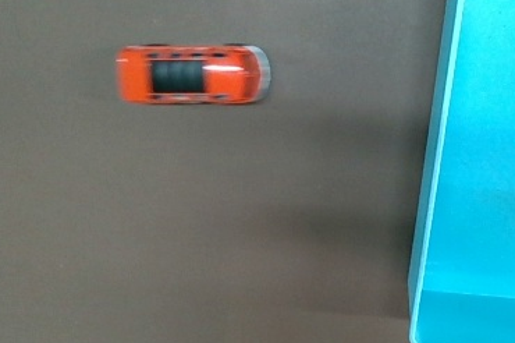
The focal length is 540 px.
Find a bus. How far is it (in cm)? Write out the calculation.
Position in the image: (191, 75)
Edge pixels: (193, 46), (193, 103)
Apparent size = 103 - 46 = 57 px
Physical size ≈ 4.7 cm
Depth = focal length · physical size / apparent size = 540 · 4.7 / 57 = 44.5 cm
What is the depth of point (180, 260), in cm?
55.1
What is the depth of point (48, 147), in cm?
52.4
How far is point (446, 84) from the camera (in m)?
0.408
